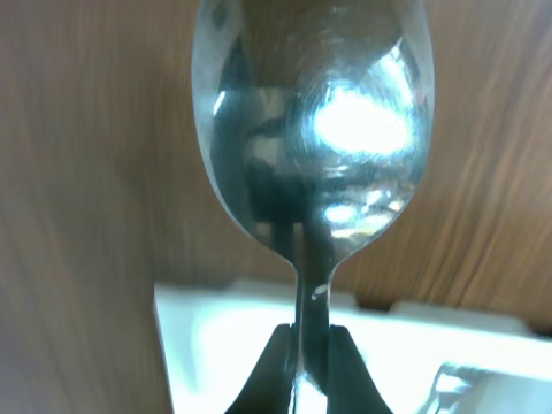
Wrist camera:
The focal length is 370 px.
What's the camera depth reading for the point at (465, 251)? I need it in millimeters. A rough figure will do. 207 millimeters.
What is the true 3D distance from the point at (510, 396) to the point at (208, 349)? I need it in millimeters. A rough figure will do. Looks like 199 millimeters.
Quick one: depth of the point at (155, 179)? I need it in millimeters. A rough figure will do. Somewhere near 229 millimeters.
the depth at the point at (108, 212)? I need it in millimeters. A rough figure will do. 248 millimeters or so.
